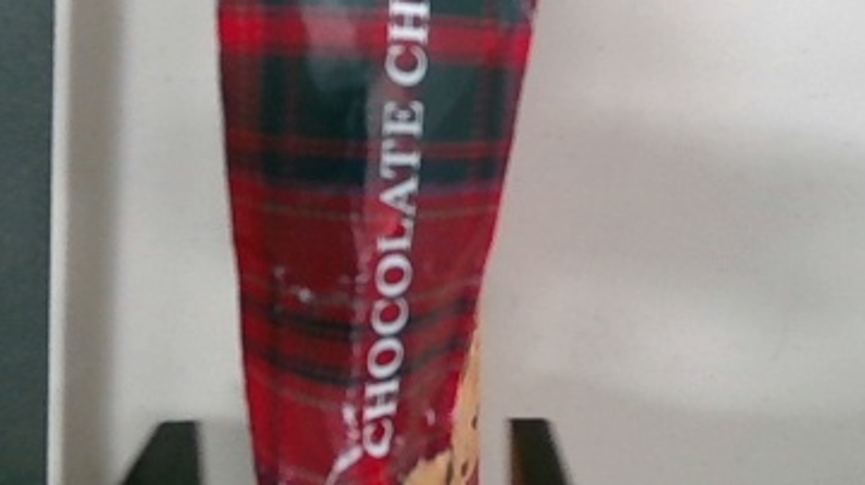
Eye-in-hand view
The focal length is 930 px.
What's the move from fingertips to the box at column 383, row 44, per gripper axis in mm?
right 9; up 74; back 62
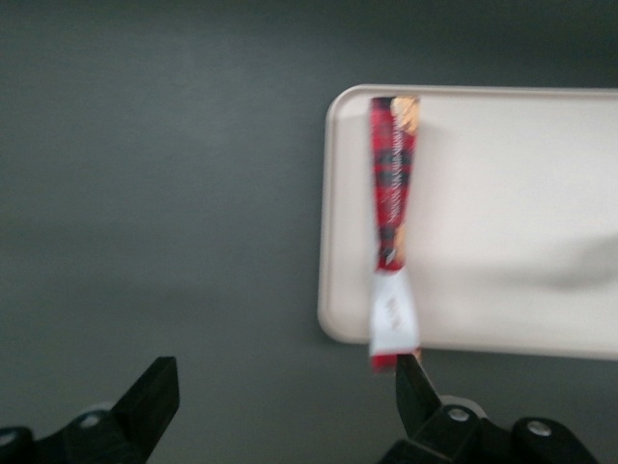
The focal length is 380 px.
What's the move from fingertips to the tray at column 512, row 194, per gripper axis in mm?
right 220; up 58; forward 233
